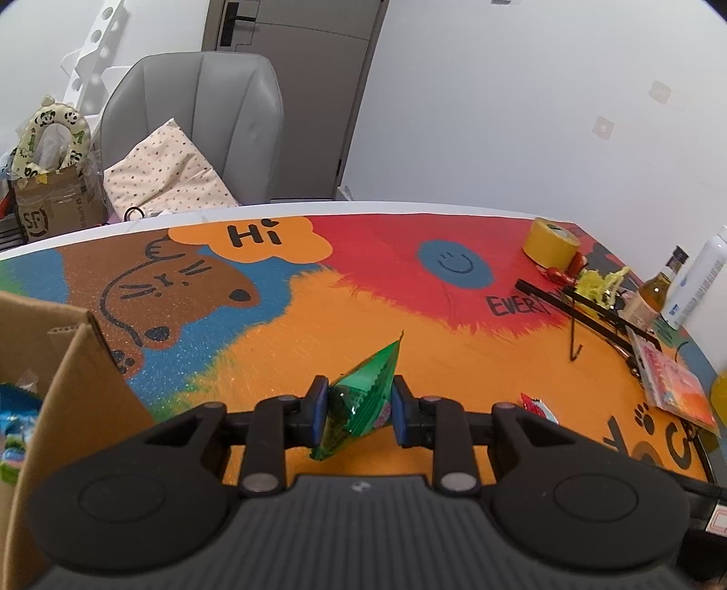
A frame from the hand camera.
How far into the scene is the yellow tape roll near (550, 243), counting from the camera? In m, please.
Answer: 0.410 m.
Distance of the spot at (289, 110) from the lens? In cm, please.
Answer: 153.7 cm.
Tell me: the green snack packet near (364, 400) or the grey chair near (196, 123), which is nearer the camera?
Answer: The green snack packet.
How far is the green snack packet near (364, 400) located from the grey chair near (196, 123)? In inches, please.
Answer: 33.9 in.
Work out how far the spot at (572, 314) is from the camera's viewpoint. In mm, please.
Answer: 346 mm.
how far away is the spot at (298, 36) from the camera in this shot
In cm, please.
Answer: 125.4 cm.
